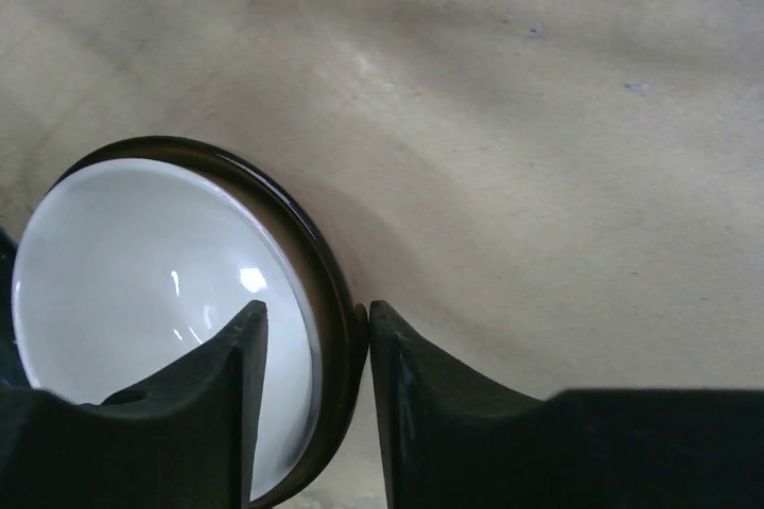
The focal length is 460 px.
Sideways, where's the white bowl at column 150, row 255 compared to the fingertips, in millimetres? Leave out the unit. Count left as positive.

61

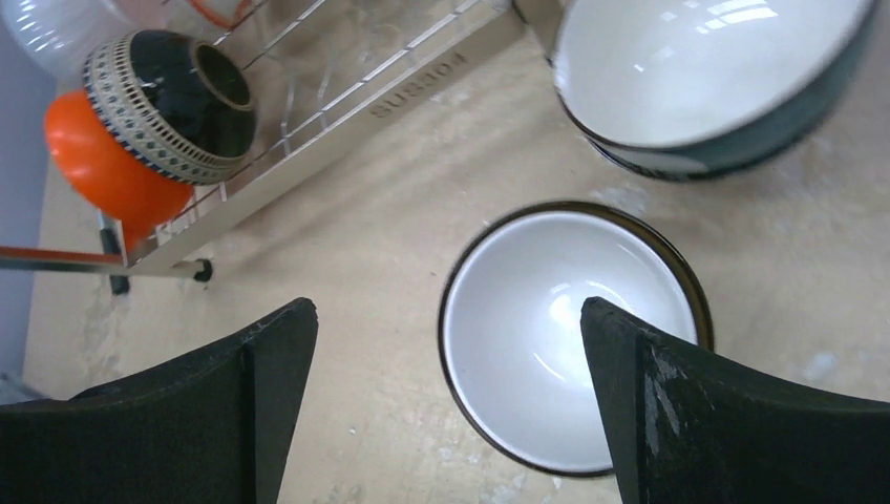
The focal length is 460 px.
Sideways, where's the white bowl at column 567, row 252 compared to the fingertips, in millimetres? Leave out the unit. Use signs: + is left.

-57

